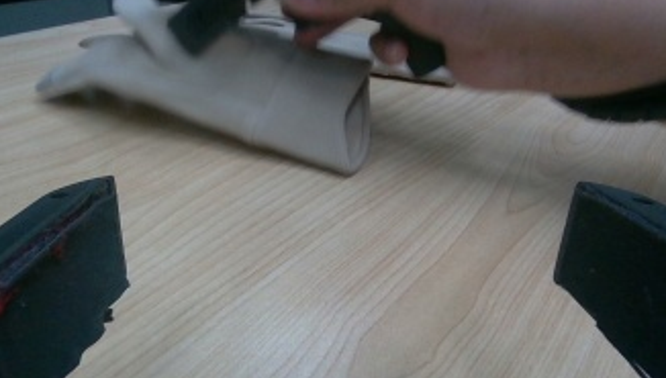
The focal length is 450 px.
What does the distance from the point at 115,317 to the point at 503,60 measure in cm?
19.1

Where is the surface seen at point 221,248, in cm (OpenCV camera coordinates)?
(-4.8, 2.5, 18.9)

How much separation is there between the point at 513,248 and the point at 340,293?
0.273ft

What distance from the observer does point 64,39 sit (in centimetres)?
41.0

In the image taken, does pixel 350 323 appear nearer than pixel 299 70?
Yes

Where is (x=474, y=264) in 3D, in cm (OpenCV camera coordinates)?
(5.9, 3.2, 19.2)

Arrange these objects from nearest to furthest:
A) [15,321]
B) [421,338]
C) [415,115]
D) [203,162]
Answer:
[15,321], [421,338], [203,162], [415,115]

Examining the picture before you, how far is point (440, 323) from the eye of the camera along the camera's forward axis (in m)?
0.165

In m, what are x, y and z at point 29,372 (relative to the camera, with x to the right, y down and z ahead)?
(-0.044, 0.027, 0.061)

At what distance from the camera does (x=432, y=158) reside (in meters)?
0.263

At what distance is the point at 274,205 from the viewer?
0.708 ft

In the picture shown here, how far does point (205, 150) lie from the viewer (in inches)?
10.04

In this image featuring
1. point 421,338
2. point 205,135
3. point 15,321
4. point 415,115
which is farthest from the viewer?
point 415,115

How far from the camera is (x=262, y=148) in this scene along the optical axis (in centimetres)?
26.0

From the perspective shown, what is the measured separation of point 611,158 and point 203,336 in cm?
25.1

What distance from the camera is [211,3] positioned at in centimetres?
22.1

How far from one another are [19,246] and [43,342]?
15 millimetres

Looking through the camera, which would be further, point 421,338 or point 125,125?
point 125,125

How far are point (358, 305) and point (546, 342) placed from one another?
0.218 feet

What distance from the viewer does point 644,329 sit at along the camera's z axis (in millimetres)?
76

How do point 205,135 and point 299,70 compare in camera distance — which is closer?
point 299,70

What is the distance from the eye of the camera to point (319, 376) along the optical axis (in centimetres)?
14.4

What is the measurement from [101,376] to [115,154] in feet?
0.473
